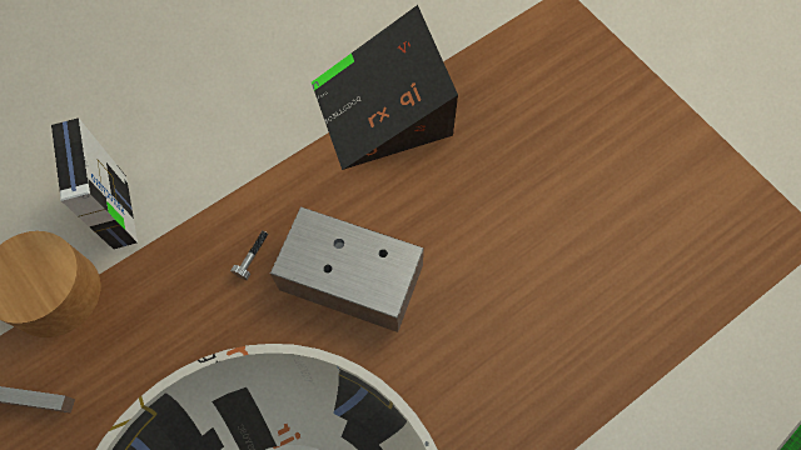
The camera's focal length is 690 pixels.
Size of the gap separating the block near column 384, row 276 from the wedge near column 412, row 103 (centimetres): 5
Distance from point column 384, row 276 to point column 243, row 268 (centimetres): 9
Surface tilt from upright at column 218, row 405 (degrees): 26
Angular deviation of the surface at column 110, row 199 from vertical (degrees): 0
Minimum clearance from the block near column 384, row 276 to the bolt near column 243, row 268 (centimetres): 2
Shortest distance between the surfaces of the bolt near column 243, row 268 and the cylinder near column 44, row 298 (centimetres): 8
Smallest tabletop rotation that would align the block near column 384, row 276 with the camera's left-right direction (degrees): 20
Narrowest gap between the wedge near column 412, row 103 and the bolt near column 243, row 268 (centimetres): 7
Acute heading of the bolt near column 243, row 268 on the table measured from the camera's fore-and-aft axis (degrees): 27
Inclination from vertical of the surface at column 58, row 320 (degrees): 0
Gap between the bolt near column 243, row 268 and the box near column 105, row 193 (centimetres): 7
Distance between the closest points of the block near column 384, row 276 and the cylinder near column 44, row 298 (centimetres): 11
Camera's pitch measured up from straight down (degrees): 23
